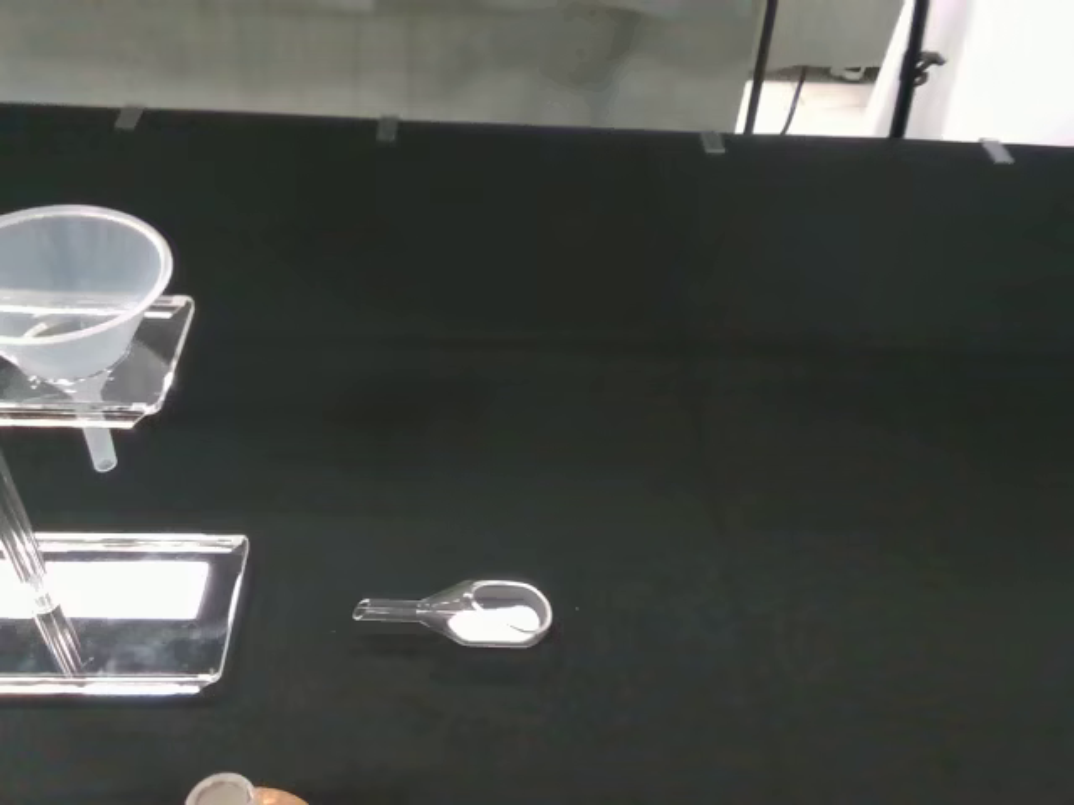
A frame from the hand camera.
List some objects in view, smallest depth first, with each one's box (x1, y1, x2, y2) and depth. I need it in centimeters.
1. white plastic funnel: [0, 205, 173, 470]; 44.9 cm
2. clear acrylic stand: [0, 297, 248, 696]; 55.0 cm
3. clear glass flask: [352, 580, 552, 649]; 56.2 cm

